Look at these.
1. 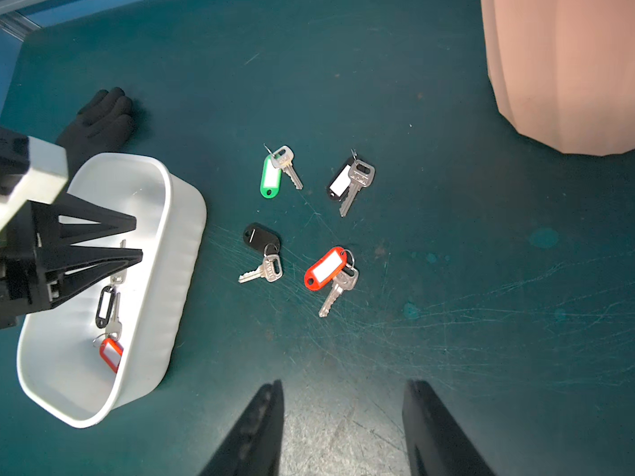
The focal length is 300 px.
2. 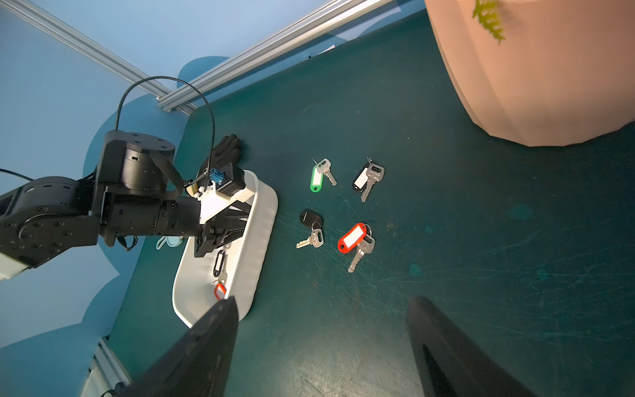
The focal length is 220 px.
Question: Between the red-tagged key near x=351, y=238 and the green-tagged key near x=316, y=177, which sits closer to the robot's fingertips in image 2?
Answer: the red-tagged key

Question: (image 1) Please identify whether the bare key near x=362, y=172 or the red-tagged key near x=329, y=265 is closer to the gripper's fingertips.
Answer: the red-tagged key

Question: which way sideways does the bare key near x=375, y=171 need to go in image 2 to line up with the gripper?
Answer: left

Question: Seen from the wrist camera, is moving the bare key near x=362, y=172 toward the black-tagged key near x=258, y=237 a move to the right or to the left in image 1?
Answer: left

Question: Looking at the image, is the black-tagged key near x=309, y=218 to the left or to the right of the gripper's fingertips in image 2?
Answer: left

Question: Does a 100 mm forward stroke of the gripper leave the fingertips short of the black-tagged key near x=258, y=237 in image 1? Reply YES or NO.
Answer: YES

